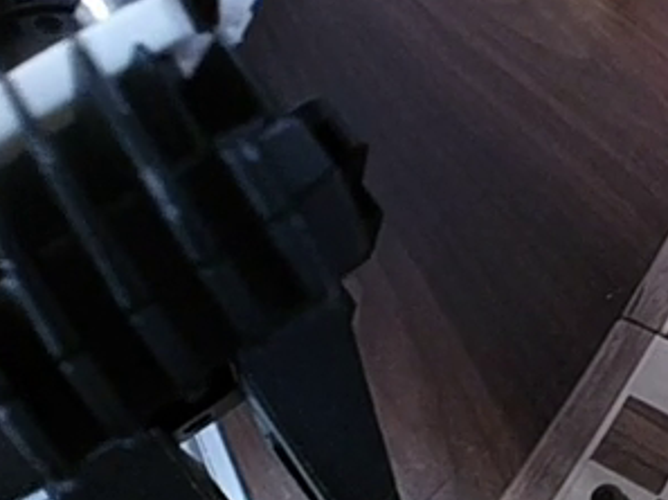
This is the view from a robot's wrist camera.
* **farther from viewpoint the surface at x=612, y=280 vs the surface at x=358, y=104:** surface at x=358, y=104
* **farther from viewpoint the surface at x=12, y=469 vs the surface at x=621, y=167:** surface at x=621, y=167
* **farther from viewpoint the surface at x=642, y=115 vs the surface at x=498, y=451:** surface at x=642, y=115
* **depth of the surface at x=567, y=327 (cm):** 33
* **the surface at x=358, y=104 to the surface at x=642, y=115 straight line (cm):** 17
